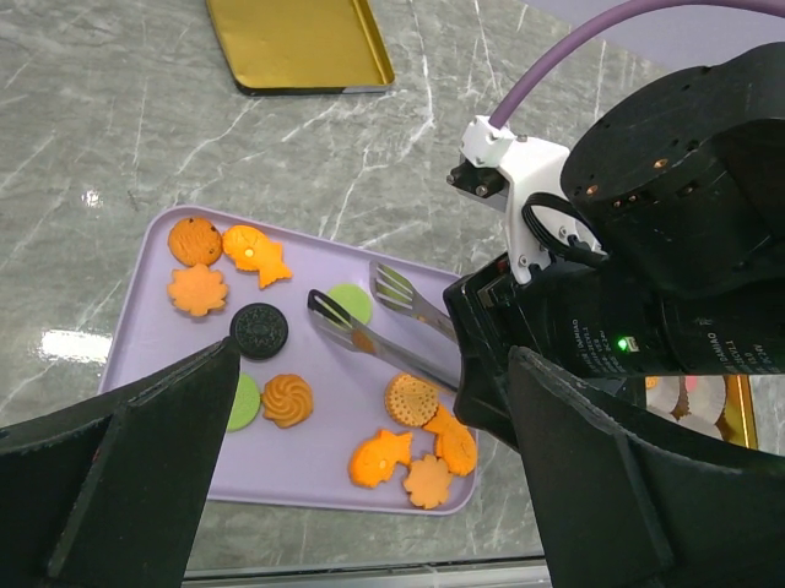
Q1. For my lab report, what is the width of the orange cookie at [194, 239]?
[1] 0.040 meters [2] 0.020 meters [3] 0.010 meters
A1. 1

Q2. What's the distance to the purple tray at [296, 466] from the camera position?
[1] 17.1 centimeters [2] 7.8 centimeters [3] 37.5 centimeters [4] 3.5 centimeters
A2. 3

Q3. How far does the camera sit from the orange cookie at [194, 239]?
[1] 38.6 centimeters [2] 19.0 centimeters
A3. 1

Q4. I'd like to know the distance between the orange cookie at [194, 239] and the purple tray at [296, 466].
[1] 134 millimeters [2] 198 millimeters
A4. 2

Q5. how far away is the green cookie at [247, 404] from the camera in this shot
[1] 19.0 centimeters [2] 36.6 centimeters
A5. 2

